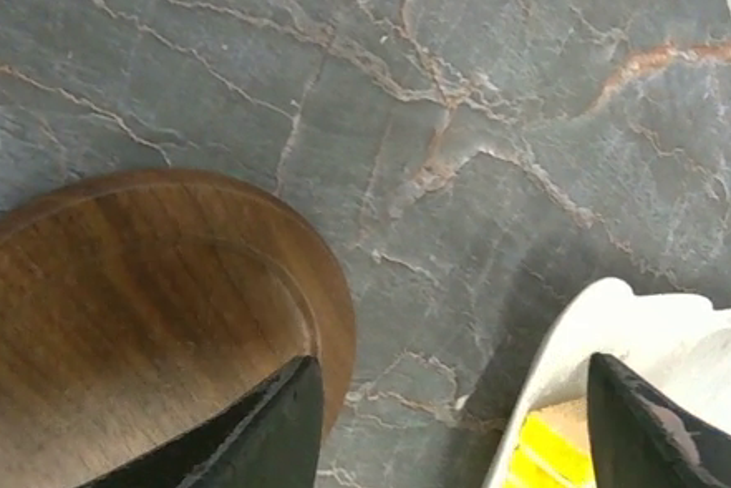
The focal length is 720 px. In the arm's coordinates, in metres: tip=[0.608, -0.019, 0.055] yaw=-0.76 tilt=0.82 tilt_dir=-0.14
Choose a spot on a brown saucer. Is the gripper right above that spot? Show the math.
Brown saucer: at (143, 291)
Spot straight below the gripper: (361, 311)
Error right in the image: about -0.048 m
Error up in the image: about 0.022 m
Image right, in the arm's axes = (cos(yaw), sin(yaw)) = (cos(-0.76), sin(-0.76)) = (0.725, -0.689)
Image up, in the arm's axes = (-sin(yaw), cos(yaw)) = (0.689, 0.725)
Move = error right * image right + error up * image up = -0.048 * (0.725, -0.689) + 0.022 * (0.689, 0.725) = (-0.020, 0.049) m
Goal = tip + move = (0.608, -0.019) + (-0.020, 0.049) = (0.588, 0.030) m
Distance to move = sqrt((-0.020)^2 + 0.049^2) = 0.053 m
Lined up (within 0.02 m)? 0.053 >= 0.02, so no
